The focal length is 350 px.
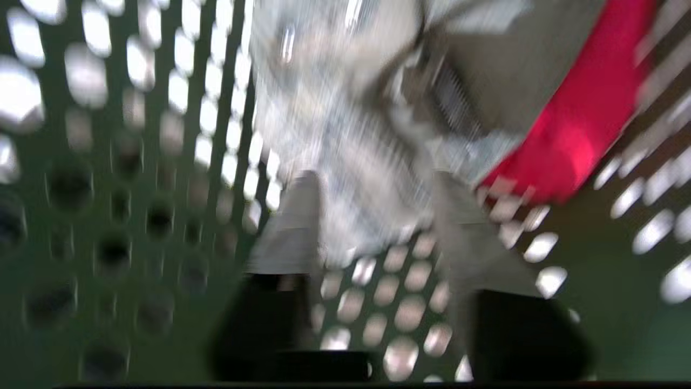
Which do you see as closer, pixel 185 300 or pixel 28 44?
pixel 28 44

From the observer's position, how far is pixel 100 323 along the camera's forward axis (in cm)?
18.2

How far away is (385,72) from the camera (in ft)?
0.600

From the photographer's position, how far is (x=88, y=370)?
0.578 feet

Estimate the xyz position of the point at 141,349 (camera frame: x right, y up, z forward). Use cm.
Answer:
(-11.5, -8.8, 19.5)

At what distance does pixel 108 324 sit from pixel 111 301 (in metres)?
0.012

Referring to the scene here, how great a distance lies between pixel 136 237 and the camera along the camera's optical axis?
198 millimetres

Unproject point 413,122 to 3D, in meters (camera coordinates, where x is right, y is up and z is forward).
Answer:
(0.035, 0.037, 0.187)

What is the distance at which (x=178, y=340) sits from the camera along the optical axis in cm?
20.4

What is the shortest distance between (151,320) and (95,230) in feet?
0.198

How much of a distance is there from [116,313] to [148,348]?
0.090ft

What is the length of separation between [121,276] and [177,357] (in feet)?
0.184

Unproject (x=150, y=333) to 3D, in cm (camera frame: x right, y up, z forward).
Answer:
(-11.3, -8.0, 20.1)

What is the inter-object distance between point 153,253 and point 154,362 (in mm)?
61

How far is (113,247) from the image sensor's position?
0.618 feet

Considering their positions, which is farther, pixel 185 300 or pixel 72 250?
pixel 185 300

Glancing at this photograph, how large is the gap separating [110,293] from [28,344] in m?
0.037

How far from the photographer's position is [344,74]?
0.602 feet

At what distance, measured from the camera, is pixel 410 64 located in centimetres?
18.5

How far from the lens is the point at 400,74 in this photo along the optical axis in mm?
185
